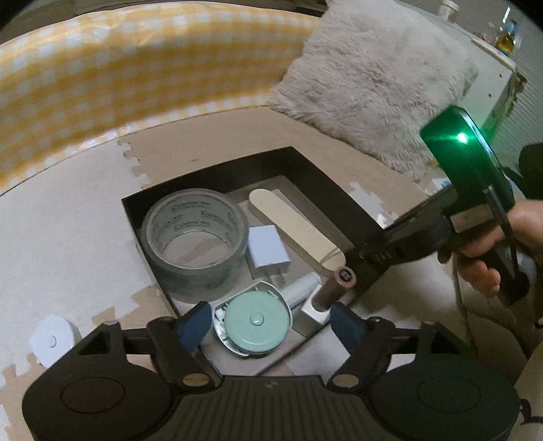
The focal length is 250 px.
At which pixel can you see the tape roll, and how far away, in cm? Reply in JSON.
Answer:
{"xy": [193, 237], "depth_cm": 25.6}

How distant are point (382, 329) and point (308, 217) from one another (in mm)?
215

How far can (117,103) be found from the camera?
0.959ft

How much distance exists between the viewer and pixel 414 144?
1.296 feet

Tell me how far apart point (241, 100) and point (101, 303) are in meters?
0.452

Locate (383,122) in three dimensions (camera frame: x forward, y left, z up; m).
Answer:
(0.388, -0.205, 0.225)

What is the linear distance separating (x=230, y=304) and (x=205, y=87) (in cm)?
39.3

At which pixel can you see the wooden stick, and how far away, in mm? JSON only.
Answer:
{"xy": [288, 223], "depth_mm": 278}

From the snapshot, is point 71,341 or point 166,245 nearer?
point 71,341

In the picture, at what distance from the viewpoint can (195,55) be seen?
11.81 inches

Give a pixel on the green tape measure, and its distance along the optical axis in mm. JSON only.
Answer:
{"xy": [257, 320], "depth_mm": 181}

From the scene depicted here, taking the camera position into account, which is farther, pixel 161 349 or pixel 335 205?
pixel 335 205

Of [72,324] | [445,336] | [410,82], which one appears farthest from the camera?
[410,82]

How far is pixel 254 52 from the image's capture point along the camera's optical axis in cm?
35.9

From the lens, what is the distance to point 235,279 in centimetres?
22.6

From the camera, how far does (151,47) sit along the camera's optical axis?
9.38 inches

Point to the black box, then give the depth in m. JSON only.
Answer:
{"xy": [315, 179], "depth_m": 0.273}

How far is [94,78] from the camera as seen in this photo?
0.731 ft

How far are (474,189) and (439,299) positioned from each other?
224 millimetres

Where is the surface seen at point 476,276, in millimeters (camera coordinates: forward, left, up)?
(145, -157, -23)

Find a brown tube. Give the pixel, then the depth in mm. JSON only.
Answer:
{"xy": [336, 285], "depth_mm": 163}

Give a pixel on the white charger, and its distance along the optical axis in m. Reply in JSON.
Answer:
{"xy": [268, 251], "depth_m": 0.239}

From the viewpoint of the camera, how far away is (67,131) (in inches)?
10.38
